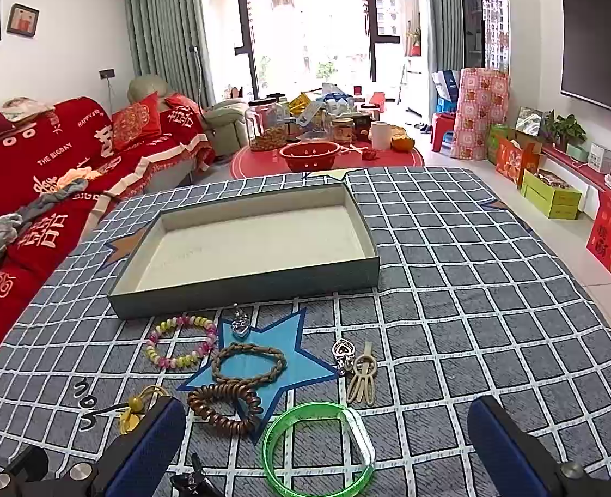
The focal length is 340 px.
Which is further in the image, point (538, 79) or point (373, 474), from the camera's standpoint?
point (538, 79)

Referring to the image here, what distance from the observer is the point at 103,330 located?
1.058 feet

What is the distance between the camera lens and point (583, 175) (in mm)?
1416

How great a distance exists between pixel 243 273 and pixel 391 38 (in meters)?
5.028

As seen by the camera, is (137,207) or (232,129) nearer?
(137,207)

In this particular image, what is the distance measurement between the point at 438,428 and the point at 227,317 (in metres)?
0.217

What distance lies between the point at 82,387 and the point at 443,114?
307.9cm

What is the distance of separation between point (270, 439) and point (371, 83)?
200.93 inches

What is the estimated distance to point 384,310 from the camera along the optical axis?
0.302m

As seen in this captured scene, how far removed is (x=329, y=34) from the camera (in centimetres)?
410.1

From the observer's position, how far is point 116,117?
208.5 cm

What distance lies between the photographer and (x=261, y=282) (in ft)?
1.043

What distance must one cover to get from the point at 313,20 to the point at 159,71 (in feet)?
7.629

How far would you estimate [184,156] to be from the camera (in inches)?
80.20

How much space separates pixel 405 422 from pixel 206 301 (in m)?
0.221

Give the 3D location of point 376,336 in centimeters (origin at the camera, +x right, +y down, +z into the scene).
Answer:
(6.1, 7.5, 27.6)

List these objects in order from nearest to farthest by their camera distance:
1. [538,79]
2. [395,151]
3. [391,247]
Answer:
[391,247] < [395,151] < [538,79]

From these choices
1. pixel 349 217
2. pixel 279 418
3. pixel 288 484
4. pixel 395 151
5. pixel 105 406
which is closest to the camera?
pixel 288 484

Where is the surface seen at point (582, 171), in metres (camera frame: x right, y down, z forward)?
(1.591, -0.538, 1.437)

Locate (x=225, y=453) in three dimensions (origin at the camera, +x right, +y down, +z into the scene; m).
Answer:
(-0.058, 0.139, 0.196)

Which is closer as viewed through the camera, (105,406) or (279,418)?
(279,418)

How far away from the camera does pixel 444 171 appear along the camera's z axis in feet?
1.994

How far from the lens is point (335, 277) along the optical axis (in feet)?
1.058
